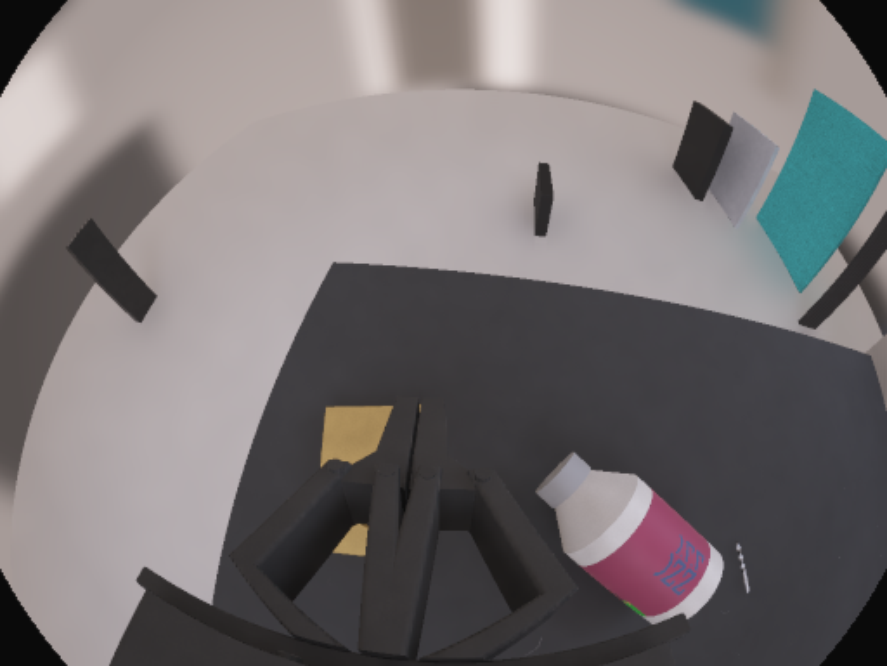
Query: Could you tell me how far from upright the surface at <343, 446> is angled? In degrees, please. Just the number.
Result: 90
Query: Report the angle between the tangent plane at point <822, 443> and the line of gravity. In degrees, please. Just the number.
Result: 90
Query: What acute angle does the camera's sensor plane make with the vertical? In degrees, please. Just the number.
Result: 57
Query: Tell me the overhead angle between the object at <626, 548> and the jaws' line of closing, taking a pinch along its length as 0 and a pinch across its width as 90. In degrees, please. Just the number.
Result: 46
